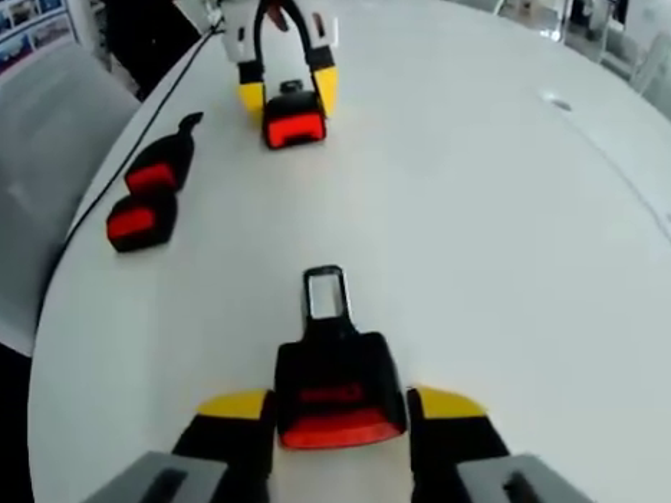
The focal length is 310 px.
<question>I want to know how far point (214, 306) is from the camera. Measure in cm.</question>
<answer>15.7 cm.</answer>
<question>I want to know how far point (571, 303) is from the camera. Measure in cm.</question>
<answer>13.9 cm.</answer>
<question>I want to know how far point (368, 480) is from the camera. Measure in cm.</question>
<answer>10.1 cm.</answer>
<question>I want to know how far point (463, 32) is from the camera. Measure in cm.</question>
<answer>54.0 cm.</answer>
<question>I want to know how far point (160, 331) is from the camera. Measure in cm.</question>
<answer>14.9 cm.</answer>
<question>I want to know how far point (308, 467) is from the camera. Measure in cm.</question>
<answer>10.6 cm.</answer>
